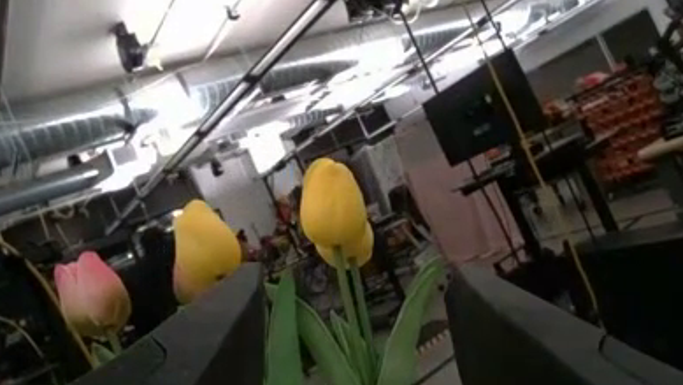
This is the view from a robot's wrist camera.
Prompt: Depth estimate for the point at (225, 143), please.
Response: About 5.26 m

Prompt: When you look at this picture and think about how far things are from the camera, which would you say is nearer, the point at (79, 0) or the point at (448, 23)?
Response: The point at (79, 0)

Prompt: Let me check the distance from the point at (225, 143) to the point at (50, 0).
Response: About 2.16 m

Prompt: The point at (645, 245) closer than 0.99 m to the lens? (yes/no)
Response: No

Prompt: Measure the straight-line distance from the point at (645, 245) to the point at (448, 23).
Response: About 3.79 m

